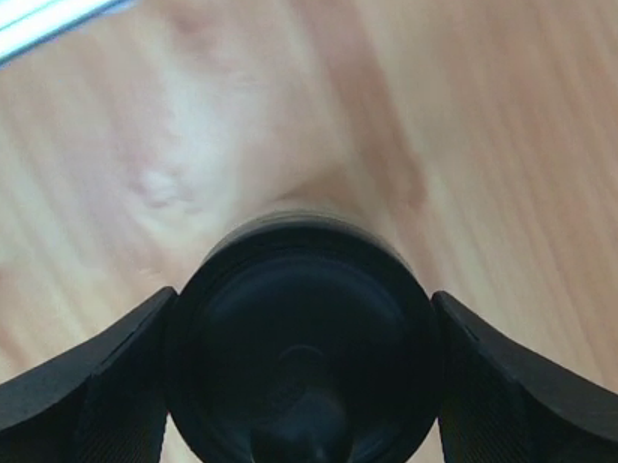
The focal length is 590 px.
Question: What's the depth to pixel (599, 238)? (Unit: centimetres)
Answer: About 23.6 centimetres

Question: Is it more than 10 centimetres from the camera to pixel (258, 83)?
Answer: Yes

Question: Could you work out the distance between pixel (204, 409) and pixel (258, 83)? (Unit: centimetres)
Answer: About 14.0 centimetres

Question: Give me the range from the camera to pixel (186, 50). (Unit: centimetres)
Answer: About 22.2 centimetres

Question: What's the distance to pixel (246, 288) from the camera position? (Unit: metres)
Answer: About 0.118 metres

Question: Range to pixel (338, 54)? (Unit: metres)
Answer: About 0.223 metres

